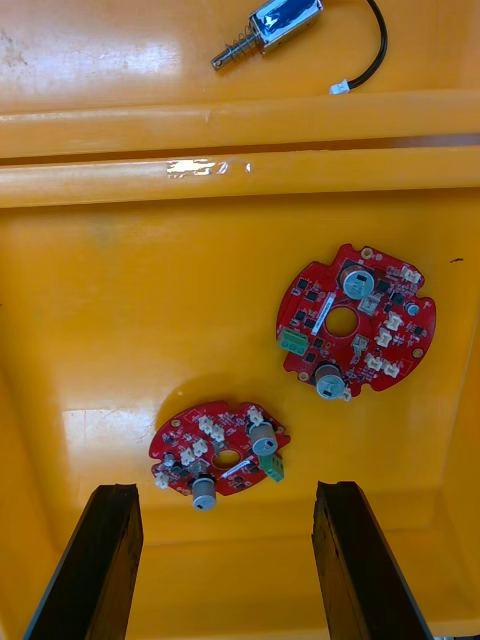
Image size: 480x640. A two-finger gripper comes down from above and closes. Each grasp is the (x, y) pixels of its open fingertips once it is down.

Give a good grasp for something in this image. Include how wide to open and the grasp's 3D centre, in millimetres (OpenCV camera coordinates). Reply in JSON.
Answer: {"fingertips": [[321, 260], [449, 279]], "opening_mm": 77, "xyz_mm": [89, -23, 223]}

